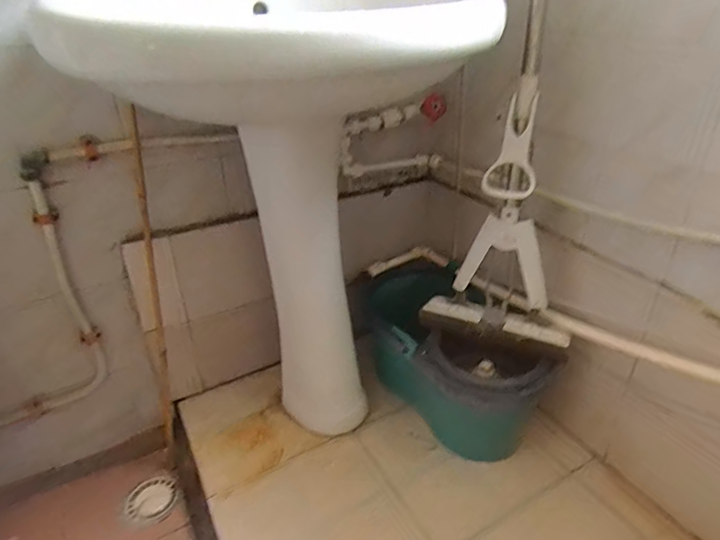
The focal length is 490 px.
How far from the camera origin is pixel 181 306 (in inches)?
39.26

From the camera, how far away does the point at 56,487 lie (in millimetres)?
984

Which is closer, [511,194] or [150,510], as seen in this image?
[511,194]

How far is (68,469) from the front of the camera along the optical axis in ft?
3.365

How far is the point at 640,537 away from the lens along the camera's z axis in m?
0.772

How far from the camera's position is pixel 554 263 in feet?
2.807

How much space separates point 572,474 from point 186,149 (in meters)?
0.894

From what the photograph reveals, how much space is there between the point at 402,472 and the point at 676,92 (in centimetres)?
75.6

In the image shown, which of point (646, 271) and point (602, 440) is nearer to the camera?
point (646, 271)

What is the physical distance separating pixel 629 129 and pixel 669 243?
0.577 feet

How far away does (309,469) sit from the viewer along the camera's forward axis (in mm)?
926

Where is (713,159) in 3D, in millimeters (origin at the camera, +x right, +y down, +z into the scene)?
(457, -143, 613)

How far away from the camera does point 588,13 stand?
69.0 centimetres

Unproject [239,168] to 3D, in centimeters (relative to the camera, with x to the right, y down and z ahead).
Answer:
(-22.6, -19.0, 91.7)

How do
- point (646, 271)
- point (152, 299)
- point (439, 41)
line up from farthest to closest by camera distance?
point (152, 299), point (646, 271), point (439, 41)

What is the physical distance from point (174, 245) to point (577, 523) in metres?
0.866

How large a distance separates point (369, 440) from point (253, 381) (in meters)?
0.330

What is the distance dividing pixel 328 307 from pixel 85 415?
550 millimetres

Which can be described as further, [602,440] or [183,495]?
[183,495]

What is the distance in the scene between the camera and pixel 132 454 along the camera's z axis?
1.085 metres

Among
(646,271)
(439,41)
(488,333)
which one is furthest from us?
(488,333)

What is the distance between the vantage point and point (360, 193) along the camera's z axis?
109.7 cm

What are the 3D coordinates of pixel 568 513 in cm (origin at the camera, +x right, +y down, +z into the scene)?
(35.6, 41.5, 81.6)
